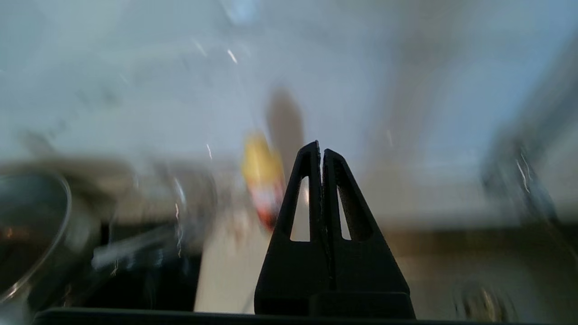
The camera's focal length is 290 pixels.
### Quick one: depth of pixel (x=426, y=90)?
43.4 cm

### Quick one: depth of the detergent bottle at (x=264, y=180)?
37.8 cm

### Quick one: depth of pixel (x=490, y=82)?
42.5 cm

### Quick one: depth of pixel (x=393, y=197)?
56.5 cm

### Quick one: depth of pixel (x=156, y=301)?
46.8 cm

